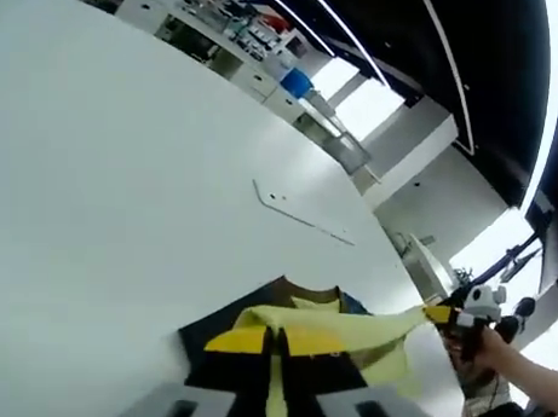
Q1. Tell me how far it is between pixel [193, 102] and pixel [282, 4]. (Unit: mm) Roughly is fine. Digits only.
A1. 6571

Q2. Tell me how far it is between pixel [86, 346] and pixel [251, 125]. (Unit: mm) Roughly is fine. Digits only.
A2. 585

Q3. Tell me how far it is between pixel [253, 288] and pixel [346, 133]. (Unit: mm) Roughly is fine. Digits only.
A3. 2860

